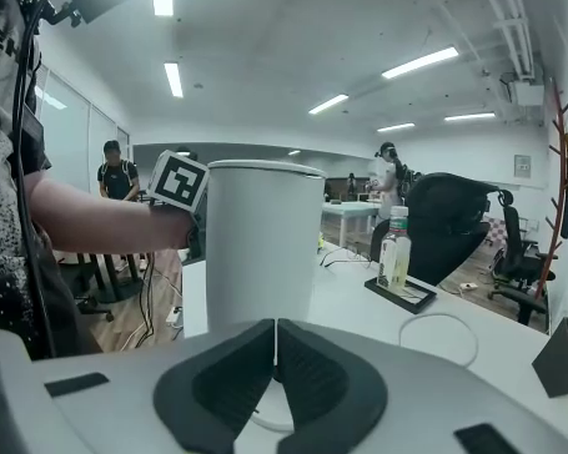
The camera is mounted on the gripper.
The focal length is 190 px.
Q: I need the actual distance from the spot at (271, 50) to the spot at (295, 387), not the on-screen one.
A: About 383 centimetres, straight-line.
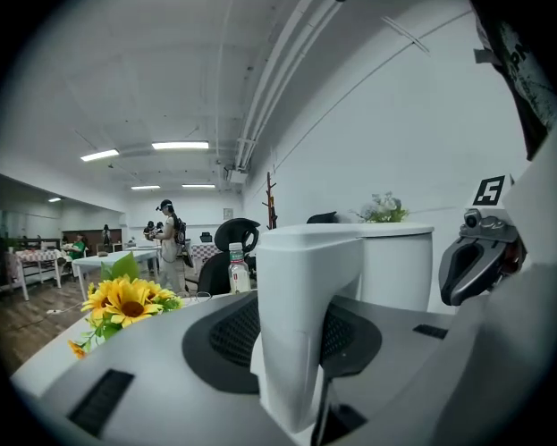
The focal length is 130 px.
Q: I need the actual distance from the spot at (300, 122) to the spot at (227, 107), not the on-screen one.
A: About 183 centimetres, straight-line.
